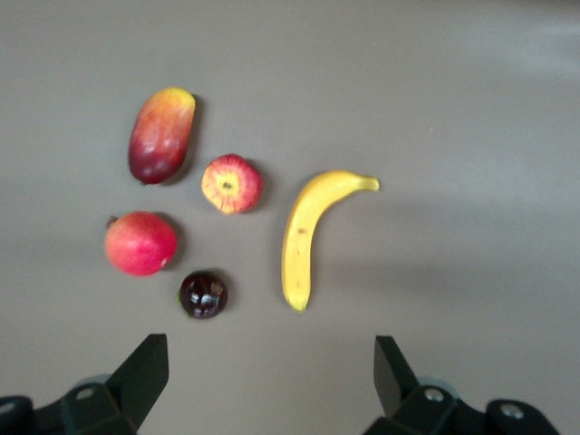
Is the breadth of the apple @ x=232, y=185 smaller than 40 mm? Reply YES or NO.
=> NO
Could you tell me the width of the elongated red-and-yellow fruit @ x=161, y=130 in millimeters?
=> around 62 mm
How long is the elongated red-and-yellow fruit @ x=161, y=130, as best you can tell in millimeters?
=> around 115 mm
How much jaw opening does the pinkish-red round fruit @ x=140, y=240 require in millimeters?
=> around 79 mm
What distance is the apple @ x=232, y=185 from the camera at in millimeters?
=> around 394 mm
